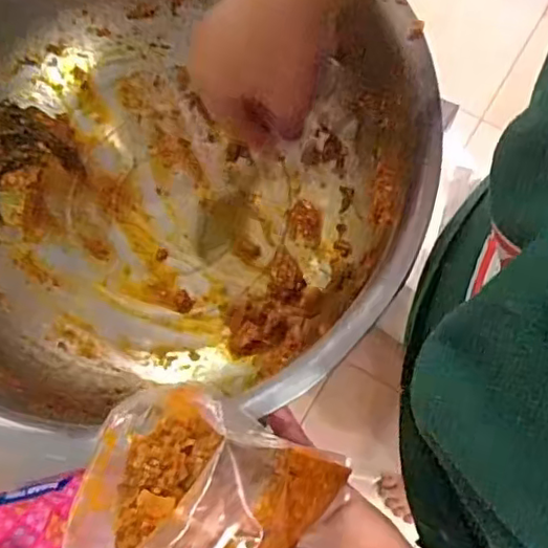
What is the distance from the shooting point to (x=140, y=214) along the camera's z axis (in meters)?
0.53

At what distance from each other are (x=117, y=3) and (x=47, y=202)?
0.554 ft

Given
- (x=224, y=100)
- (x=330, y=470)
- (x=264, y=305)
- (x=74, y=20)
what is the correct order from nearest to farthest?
(x=330, y=470)
(x=224, y=100)
(x=264, y=305)
(x=74, y=20)

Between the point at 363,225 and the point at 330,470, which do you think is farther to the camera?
the point at 363,225

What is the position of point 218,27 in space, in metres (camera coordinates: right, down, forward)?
(-0.028, -0.127, 0.342)

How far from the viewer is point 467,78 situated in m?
1.34

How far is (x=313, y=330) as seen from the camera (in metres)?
0.46

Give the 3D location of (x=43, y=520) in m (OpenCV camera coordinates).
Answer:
(-0.138, 0.149, 0.397)

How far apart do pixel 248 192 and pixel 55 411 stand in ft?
0.72

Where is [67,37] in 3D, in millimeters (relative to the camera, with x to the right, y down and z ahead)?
(-165, -191, 544)

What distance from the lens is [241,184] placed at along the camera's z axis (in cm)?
52.7

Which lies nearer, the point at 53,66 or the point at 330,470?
the point at 330,470

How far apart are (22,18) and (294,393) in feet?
1.21

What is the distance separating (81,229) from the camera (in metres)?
0.53

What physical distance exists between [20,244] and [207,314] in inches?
6.25

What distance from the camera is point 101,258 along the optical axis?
0.52m

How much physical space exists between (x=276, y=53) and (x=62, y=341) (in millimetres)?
275

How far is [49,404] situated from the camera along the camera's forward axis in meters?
0.44

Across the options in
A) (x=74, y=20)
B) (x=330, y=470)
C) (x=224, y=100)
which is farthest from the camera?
(x=74, y=20)

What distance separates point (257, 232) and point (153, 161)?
0.11 m

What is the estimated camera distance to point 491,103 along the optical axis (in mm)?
1356

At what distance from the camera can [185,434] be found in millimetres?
287

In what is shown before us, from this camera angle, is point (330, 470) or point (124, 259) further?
point (124, 259)
